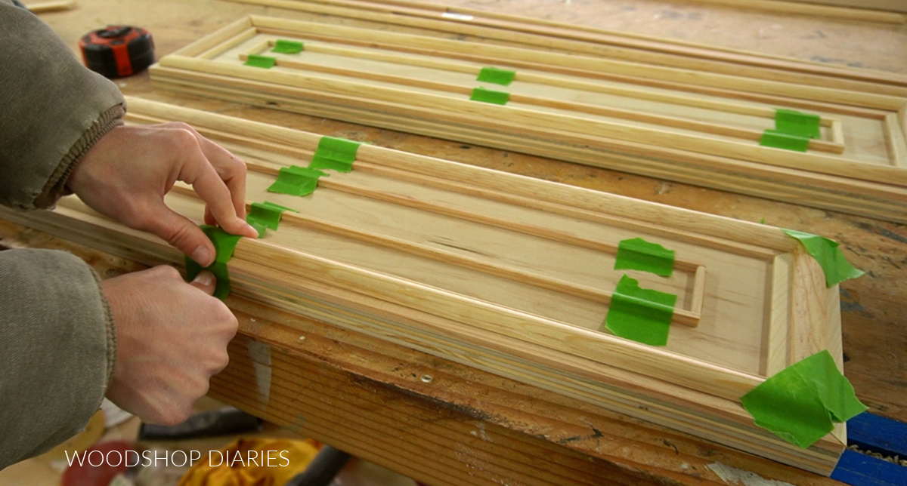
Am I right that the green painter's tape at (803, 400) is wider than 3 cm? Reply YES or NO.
YES
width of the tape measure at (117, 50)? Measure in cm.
7.7
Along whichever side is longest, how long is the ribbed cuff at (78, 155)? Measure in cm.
8.9
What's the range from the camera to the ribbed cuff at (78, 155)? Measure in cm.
51.4
